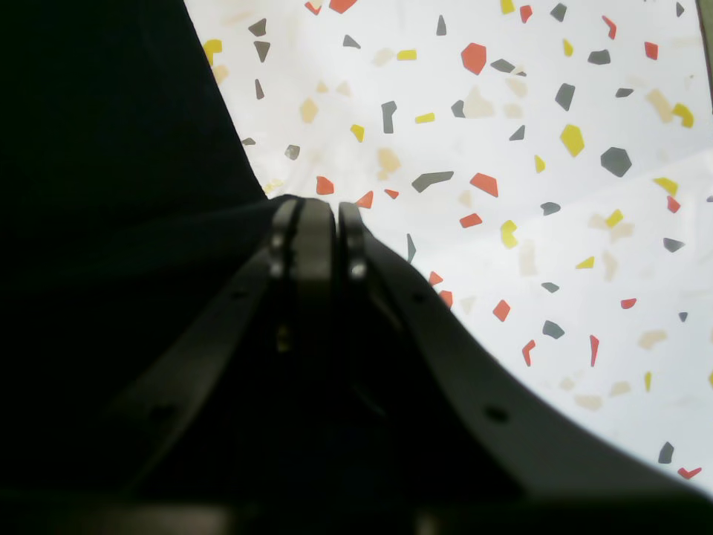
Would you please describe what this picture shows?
A dark gripper reaches over black fabric lying on a white surface with a colourful speckled pattern.
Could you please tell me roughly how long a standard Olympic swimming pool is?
50 metres
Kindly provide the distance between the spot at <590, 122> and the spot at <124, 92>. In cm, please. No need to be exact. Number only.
22
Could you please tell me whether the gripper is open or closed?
Closed, or nearly so
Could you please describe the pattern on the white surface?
It has a terrazzo-style pattern of scattered red, yellow, grey and beige chips.
